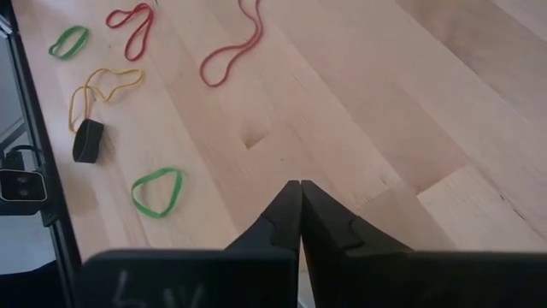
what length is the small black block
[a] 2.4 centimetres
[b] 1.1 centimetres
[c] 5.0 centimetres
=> c
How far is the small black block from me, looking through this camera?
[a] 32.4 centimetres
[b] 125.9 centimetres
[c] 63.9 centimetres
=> a
